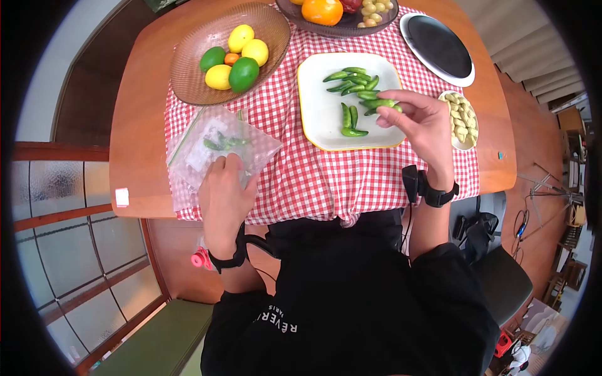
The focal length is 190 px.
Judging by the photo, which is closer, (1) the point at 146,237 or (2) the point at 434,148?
(2) the point at 434,148

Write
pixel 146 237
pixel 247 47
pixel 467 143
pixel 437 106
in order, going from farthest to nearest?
pixel 146 237
pixel 467 143
pixel 247 47
pixel 437 106

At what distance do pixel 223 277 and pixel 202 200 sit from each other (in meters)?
0.160

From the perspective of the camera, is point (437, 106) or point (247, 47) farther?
point (247, 47)

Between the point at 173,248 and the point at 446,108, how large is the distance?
199.4 cm

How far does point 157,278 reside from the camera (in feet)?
4.033

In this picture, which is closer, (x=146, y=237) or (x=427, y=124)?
(x=427, y=124)

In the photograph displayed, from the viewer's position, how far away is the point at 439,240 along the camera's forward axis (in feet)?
0.988

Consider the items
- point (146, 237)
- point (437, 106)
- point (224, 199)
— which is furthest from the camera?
point (146, 237)

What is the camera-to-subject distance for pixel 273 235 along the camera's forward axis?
57.4cm

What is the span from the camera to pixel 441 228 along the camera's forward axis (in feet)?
0.965

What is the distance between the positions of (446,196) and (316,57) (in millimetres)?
346

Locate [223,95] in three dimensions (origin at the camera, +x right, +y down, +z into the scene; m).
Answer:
(-0.177, -0.195, 0.344)

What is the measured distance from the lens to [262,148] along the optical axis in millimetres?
358

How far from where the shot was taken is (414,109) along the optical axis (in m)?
0.228

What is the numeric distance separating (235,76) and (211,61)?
10.1 cm

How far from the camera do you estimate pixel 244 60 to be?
0.916 feet

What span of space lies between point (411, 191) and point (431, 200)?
44mm

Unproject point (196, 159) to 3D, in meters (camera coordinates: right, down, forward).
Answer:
(-0.233, -0.059, 0.352)

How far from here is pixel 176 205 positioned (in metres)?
0.360

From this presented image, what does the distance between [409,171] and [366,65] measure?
23.8 cm

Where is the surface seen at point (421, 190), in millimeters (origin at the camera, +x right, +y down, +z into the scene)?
(189, 5, 279)

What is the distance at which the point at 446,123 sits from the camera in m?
0.188
